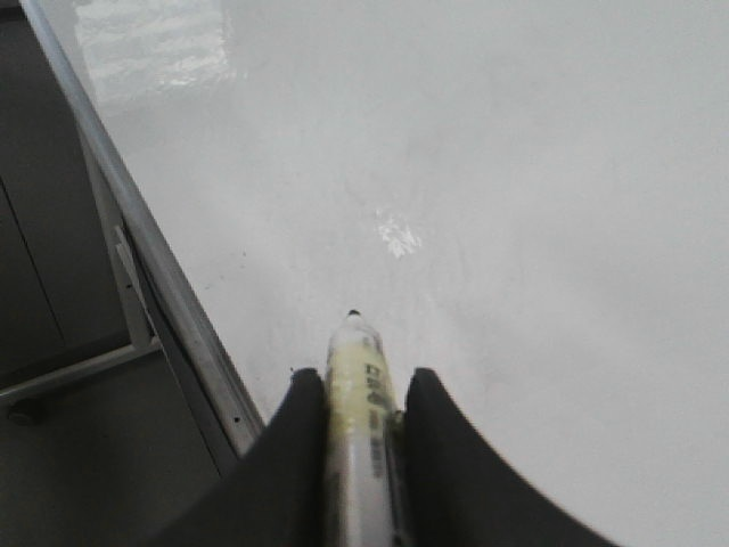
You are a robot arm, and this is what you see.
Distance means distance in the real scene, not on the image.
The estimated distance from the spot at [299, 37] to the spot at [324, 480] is 325mm.
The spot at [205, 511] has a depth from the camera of 67mm.
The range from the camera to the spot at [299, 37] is 358mm.
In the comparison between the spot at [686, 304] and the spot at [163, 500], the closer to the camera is the spot at [686, 304].
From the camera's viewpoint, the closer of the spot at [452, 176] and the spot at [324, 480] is the spot at [324, 480].
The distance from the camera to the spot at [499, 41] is 272mm.
